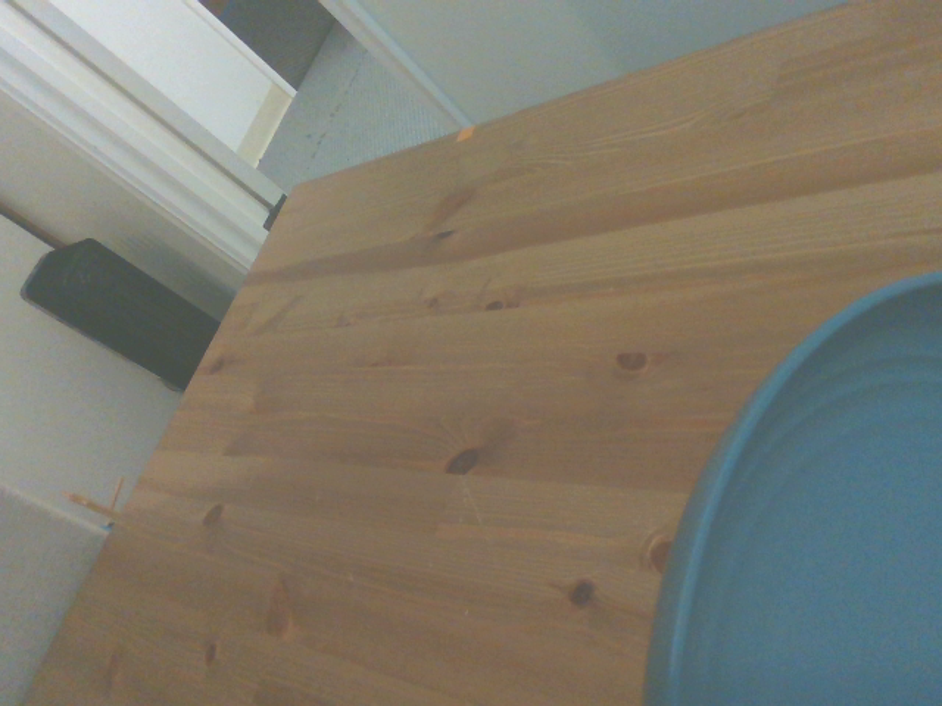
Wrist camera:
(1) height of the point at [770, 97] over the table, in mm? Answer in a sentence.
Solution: It's 0 mm up.
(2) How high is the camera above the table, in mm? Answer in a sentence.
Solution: The camera is at 390 mm.
